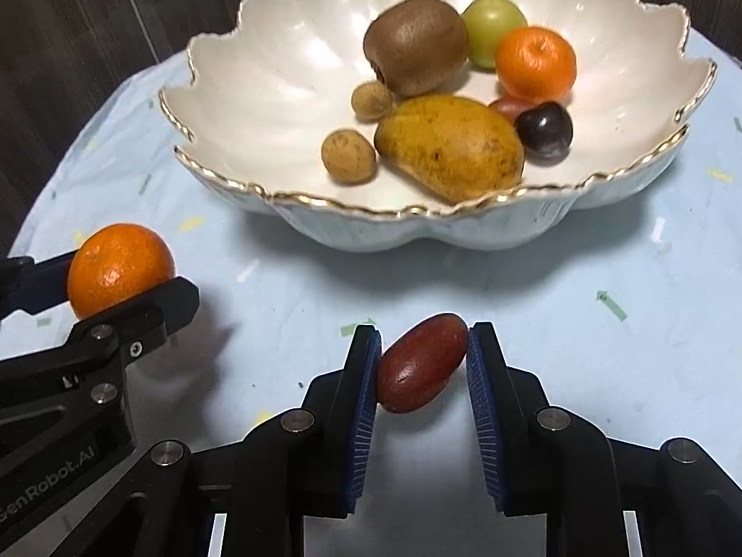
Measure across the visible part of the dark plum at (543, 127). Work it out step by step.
Physical span ≈ 3.0 cm
Edges: (535, 107), (559, 162)
Span in the image = √((559 − 535)² + (162 − 107)²) = 60 px
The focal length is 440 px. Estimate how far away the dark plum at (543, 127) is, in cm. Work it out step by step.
Depth = focal length × physical span / span in the image = 440 × 3.0 / 60 = 22.0 cm
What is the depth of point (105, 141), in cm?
28.6
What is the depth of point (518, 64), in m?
0.23
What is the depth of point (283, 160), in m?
0.23
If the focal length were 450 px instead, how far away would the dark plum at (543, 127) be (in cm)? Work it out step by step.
Depth = focal length × physical span / span in the image = 450 × 3.0 / 60 = 22.5 cm
